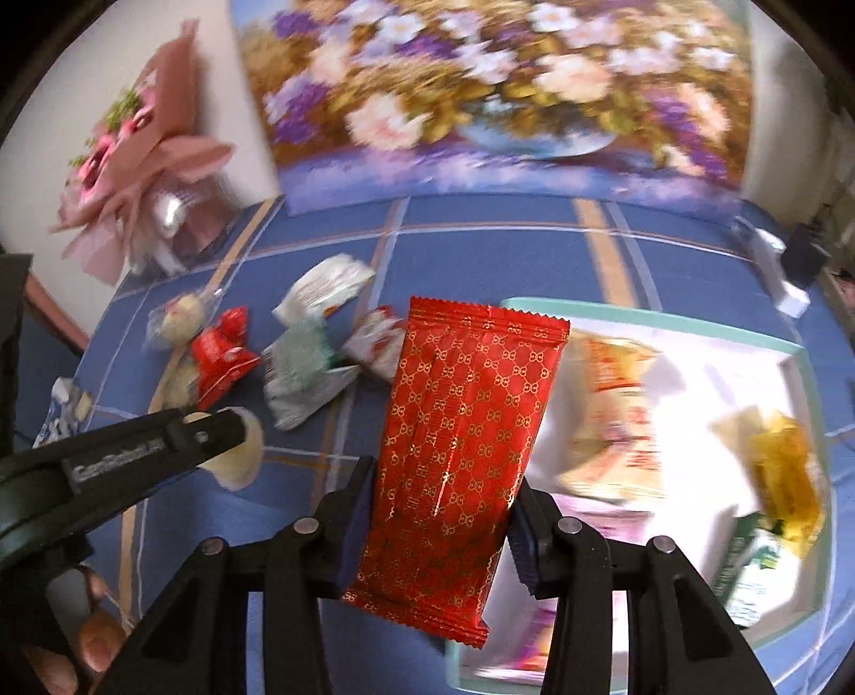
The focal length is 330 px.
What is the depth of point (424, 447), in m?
0.10
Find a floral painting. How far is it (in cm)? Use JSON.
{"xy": [481, 97], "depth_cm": 23.8}
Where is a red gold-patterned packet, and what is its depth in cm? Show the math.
Location: (460, 428)
Edge pixels: (380, 452), (520, 483)
Size in the image = √((520 - 380)² + (483 - 452)²) = 143 px
Actual size ≈ 4.5 cm
Depth = focal length · actual size / size in the image = 330 · 4.5 / 143 = 10.4 cm
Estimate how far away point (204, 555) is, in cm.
5.7
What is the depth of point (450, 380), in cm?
9.9
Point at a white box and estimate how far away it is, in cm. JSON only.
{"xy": [695, 375], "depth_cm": 18.8}
